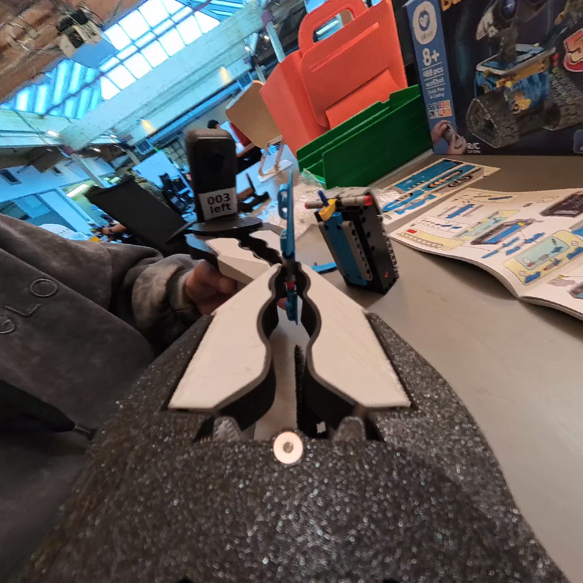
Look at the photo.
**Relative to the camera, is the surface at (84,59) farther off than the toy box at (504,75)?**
Yes

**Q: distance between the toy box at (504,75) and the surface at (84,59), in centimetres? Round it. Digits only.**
520

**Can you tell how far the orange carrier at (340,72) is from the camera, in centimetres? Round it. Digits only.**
58

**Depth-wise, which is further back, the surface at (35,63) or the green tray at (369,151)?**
surface at (35,63)

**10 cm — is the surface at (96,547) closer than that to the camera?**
Yes

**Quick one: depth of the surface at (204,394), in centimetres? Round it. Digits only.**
7

